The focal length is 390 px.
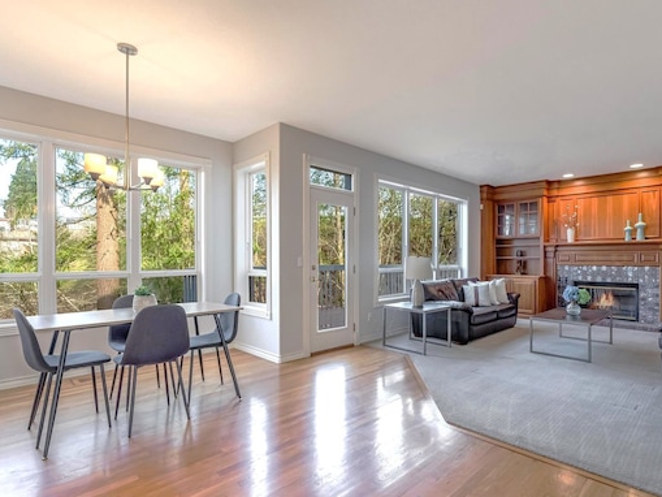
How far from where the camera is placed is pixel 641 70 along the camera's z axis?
3031 millimetres

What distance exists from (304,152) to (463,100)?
191 cm

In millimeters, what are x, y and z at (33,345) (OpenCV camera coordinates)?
(-1889, 620, 2569)

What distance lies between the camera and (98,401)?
131 inches

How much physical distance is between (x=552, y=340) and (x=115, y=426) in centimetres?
527

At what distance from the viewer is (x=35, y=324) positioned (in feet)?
8.91

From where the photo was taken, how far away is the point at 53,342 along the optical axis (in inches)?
114

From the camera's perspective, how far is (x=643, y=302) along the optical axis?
6.42 metres

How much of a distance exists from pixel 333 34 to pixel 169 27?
1.09 m

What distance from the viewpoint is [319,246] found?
4.94 metres

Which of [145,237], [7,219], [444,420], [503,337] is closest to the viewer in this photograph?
[444,420]

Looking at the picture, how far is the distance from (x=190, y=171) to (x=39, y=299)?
7.01 feet

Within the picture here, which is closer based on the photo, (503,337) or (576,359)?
(576,359)

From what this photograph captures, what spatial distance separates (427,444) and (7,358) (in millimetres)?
3800

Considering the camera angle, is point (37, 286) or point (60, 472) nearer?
point (60, 472)

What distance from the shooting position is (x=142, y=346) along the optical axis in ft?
9.05

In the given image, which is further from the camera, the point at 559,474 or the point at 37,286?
the point at 37,286

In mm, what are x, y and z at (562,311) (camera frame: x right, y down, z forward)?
(3170, 861, 5087)

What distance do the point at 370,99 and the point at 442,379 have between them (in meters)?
2.82

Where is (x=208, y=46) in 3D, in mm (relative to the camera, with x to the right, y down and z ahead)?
(-875, -1464, 2882)

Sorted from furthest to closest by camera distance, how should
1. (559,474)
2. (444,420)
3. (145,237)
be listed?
(145,237), (444,420), (559,474)

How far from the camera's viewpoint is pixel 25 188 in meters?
3.92

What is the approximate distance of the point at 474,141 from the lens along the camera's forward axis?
16.4ft
